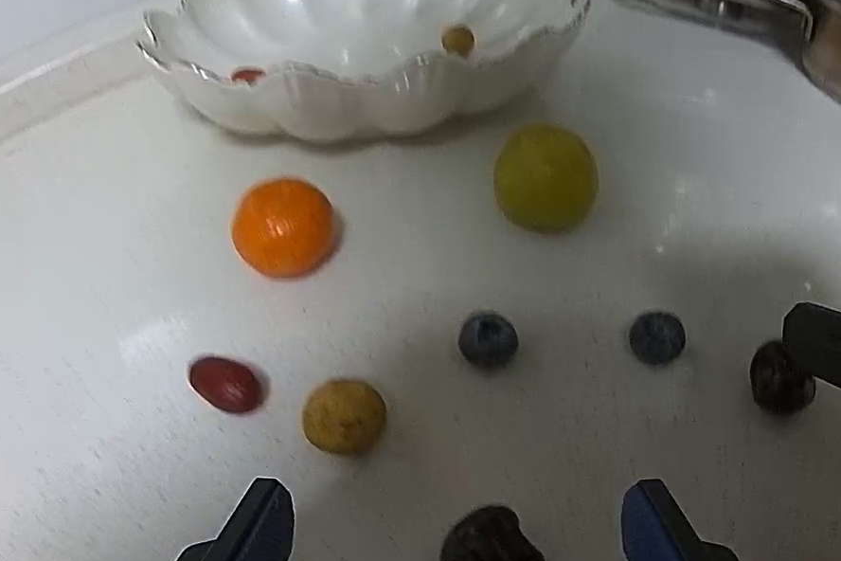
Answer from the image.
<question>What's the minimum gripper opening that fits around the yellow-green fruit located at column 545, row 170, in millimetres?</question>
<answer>46</answer>
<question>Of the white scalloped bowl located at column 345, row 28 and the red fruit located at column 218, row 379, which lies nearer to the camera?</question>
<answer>red fruit</answer>
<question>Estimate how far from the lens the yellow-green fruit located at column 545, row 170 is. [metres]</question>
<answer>0.242</answer>
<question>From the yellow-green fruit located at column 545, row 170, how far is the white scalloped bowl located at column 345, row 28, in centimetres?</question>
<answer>26.7</answer>
